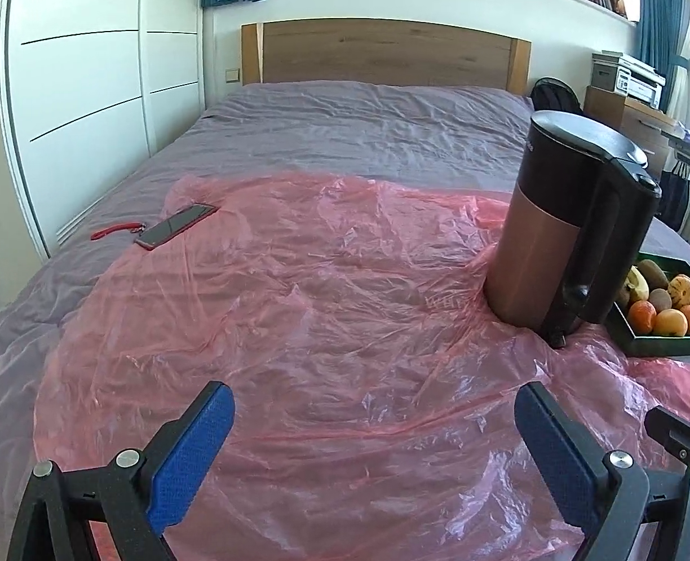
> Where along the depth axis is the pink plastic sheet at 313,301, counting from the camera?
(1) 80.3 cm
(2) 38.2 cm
(2)
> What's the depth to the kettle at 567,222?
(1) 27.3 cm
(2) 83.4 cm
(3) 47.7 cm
(1)
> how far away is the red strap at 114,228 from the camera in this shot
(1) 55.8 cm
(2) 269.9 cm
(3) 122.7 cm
(1)
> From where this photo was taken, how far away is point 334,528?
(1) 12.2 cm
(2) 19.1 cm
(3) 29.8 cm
(2)
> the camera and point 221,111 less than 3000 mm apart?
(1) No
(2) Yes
(2)
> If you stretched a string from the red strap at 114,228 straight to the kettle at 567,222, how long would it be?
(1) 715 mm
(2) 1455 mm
(1)
